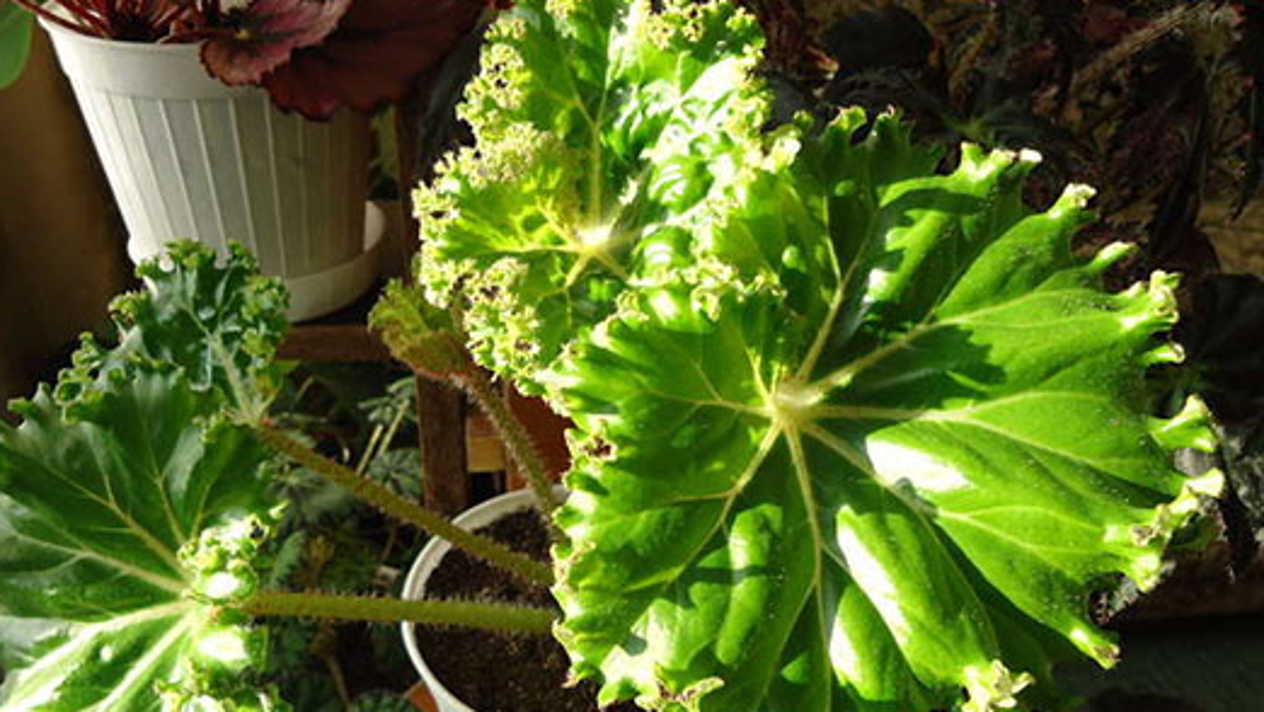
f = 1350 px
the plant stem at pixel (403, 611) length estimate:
5 in.
